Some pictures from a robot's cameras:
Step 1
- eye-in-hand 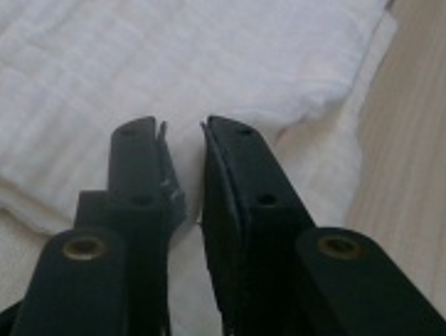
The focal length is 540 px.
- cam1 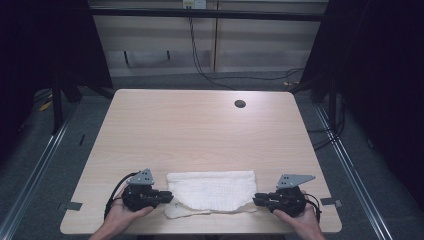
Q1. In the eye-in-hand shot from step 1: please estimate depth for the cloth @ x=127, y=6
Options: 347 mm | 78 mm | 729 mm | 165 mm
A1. 165 mm

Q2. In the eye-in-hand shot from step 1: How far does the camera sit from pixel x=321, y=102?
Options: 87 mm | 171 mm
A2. 171 mm

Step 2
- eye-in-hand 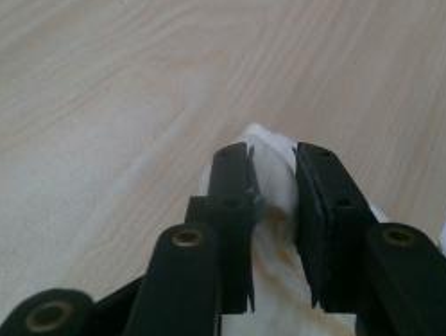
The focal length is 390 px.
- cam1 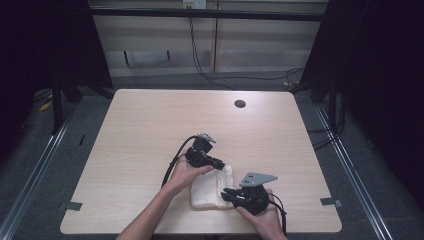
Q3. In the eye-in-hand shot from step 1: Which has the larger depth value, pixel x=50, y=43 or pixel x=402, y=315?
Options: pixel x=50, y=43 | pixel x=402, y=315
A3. pixel x=50, y=43

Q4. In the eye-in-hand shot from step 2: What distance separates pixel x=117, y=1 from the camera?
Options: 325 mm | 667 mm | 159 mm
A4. 159 mm

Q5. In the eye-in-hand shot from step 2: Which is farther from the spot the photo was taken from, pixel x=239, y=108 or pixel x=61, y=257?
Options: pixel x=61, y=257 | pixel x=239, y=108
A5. pixel x=239, y=108

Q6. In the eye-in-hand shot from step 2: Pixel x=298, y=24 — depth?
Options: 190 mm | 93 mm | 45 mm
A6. 190 mm

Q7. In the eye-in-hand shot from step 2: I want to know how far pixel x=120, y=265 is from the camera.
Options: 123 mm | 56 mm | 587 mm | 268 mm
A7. 123 mm

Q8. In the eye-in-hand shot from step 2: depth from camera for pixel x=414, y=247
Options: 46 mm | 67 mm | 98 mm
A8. 67 mm

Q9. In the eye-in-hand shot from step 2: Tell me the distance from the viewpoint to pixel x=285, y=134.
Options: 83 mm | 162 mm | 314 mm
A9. 162 mm

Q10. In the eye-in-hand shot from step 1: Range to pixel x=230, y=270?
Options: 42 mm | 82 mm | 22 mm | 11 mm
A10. 82 mm

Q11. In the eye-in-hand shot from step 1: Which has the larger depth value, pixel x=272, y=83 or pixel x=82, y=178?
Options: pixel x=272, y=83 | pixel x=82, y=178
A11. pixel x=272, y=83

